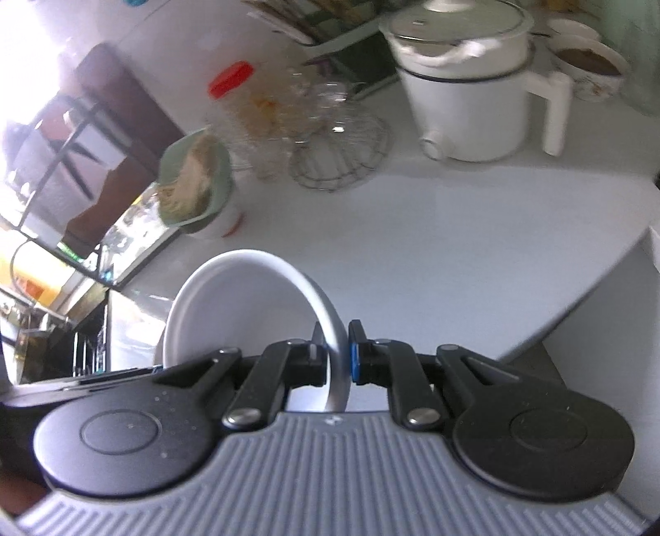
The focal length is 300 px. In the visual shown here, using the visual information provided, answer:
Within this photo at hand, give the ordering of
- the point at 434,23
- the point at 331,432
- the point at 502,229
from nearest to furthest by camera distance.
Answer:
the point at 331,432, the point at 434,23, the point at 502,229

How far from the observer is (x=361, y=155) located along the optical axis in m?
0.44

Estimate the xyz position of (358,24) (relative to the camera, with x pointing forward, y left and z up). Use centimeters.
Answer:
(40.3, -4.1, 38.2)

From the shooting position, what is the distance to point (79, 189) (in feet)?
1.24

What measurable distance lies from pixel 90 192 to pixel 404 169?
0.53m

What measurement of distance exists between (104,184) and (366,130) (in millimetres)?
455

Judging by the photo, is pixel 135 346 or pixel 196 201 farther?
pixel 135 346

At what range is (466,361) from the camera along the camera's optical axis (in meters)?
0.08

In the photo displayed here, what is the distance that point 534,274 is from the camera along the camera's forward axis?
26.4cm

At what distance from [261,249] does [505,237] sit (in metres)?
0.32

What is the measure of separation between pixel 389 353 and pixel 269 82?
0.48 m

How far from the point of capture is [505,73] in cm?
23.3

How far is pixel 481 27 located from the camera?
20.6 centimetres

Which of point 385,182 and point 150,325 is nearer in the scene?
point 385,182

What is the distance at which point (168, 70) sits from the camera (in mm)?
430

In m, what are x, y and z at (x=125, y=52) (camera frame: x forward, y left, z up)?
(0.366, 0.379, 0.364)

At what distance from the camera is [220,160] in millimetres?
377

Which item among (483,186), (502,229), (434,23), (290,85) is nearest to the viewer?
(434,23)

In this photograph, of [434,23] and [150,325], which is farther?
[150,325]

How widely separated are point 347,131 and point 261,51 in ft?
0.96

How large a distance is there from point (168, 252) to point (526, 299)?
58.3 centimetres

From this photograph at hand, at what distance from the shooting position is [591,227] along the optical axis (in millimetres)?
253

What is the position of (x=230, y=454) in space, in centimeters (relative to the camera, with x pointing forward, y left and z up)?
(4.4, 1.9, -3.6)
